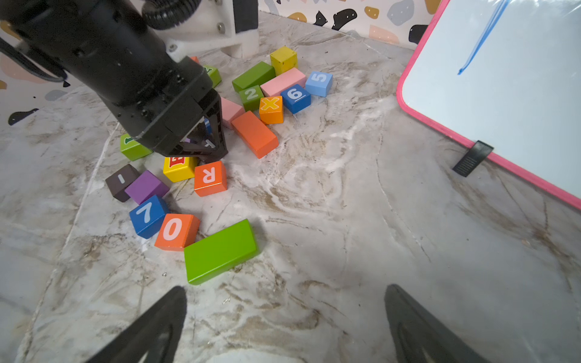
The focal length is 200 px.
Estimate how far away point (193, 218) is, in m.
0.195
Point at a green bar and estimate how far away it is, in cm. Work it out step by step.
Location: (220, 251)
Opposite edges: (186, 269), (254, 235)
Apparent size = sqrt((254 - 186)**2 + (269 - 235)**2) = 76 px
Physical size ~ 6.1 cm
Depth = focal length * physical size / apparent size = 200 * 6.1 / 76 = 16.1 cm
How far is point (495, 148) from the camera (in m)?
0.179
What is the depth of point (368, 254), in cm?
17.2
